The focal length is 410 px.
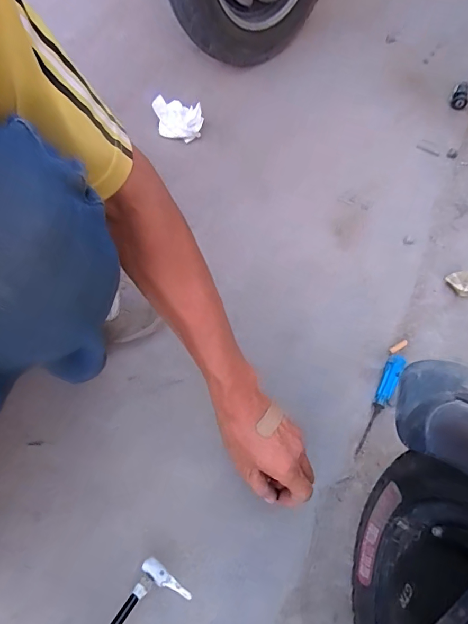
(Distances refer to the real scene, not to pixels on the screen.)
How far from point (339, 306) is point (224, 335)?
0.838 ft

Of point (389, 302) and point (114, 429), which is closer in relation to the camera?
point (114, 429)

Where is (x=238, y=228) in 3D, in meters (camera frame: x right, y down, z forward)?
(0.007, -0.139, 0.691)

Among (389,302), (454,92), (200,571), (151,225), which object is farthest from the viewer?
(454,92)

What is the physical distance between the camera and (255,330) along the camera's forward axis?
61.4cm

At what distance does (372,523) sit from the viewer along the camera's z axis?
16.75 inches

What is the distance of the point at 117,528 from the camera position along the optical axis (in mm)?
502

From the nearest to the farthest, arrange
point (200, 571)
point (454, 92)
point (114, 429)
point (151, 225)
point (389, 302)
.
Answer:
point (151, 225)
point (200, 571)
point (114, 429)
point (389, 302)
point (454, 92)

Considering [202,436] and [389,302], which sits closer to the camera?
[202,436]

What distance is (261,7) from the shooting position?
2.447ft

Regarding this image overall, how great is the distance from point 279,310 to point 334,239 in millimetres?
159

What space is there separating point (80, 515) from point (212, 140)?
0.634 metres

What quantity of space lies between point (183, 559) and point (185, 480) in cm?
9.1

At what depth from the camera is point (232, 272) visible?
2.143 ft

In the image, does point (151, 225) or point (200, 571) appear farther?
point (200, 571)

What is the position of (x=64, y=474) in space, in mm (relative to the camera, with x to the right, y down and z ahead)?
(-223, 216, 523)

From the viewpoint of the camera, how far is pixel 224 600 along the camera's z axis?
0.460 meters

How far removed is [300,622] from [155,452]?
0.263 metres

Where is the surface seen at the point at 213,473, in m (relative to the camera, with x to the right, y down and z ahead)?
(-0.028, 0.214, 0.525)

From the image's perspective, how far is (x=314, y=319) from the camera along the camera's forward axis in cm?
61.0

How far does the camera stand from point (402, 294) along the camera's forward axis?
62.9cm

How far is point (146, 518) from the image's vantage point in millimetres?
506

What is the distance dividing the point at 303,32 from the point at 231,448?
0.846m
